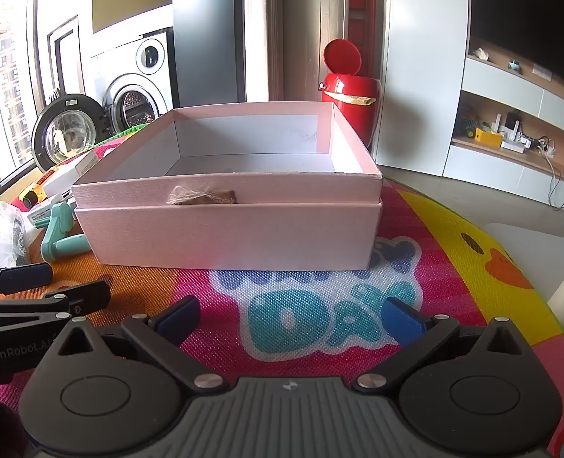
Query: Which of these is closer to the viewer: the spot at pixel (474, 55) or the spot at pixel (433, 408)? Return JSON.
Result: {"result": "spot at pixel (433, 408)"}
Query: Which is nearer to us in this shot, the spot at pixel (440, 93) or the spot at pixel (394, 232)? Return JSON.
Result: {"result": "spot at pixel (394, 232)"}
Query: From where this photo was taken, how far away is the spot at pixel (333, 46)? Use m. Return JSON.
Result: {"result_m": 1.039}
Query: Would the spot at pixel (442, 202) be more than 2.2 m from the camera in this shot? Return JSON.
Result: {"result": false}
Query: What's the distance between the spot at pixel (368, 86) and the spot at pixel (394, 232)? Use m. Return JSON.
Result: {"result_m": 0.971}
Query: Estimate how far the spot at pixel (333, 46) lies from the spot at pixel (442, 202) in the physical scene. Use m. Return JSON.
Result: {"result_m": 0.938}
